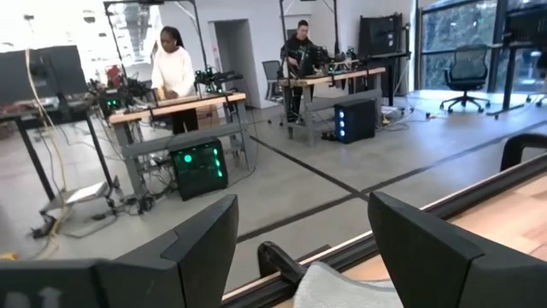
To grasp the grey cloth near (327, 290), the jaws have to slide right.
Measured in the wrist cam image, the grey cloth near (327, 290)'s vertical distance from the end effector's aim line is 173 mm down.
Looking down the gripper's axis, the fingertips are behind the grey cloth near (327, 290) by 126 mm.
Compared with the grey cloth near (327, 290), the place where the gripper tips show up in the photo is higher.
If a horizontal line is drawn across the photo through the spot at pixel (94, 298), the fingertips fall above it.
